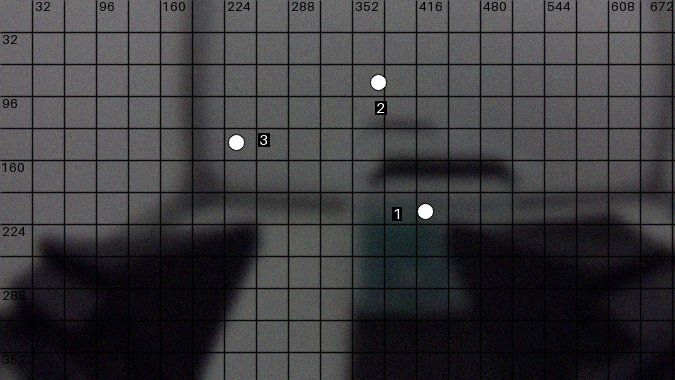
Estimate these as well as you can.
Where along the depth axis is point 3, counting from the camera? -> 635 mm
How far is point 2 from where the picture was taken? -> 568 mm
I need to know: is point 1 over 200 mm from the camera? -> yes
